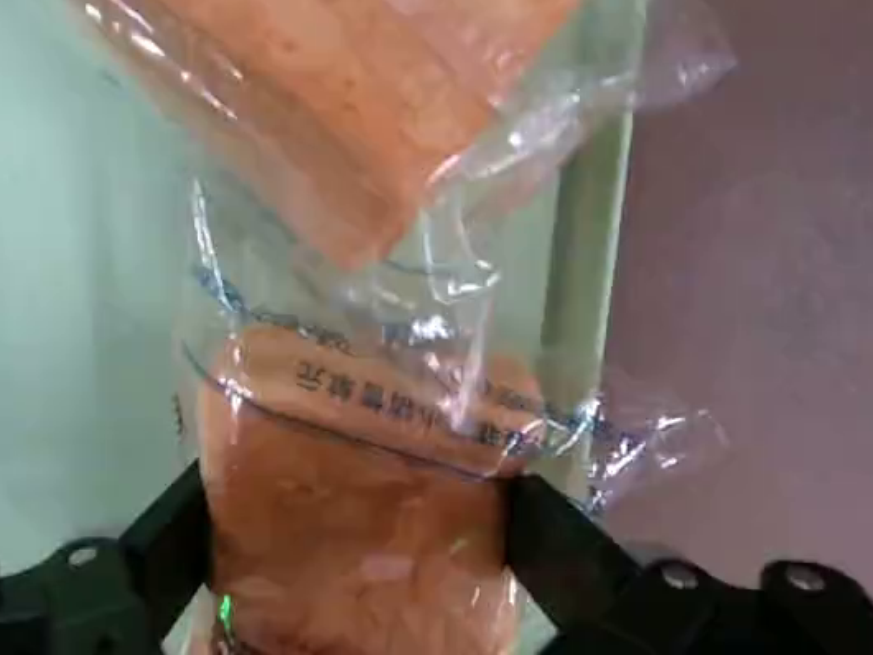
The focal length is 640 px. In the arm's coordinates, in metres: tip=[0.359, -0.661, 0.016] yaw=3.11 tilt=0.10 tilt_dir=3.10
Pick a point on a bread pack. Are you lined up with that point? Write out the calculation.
Bread pack: at (361, 525)
Going straight down, the gripper lands at: (377, 476)
Gap right in the image ≈ -0.004 m
Gap up in the image ≈ 0.008 m (measured parallel to the ground, though from here the point appears below the landing spot)
Image right, in the arm's axes = (cos(yaw), sin(yaw)) = (cos(3.11), sin(3.11)) = (-1.000, 0.032)
Image up, in the arm's axes = (-sin(yaw), cos(yaw)) = (-0.032, -1.000)
Move = gap right * image right + gap up * image up = -0.004 * (-1.000, 0.032) + 0.008 * (-0.032, -1.000) = (0.004, -0.008) m
New position = tip + move = (0.359, -0.661) + (0.004, -0.008) = (0.363, -0.669) m
Length of the move = sqrt(0.004^2 + (-0.008)^2) = 0.009 m
Lined up (within 0.02 m)? 0.009 < 0.02, so yes
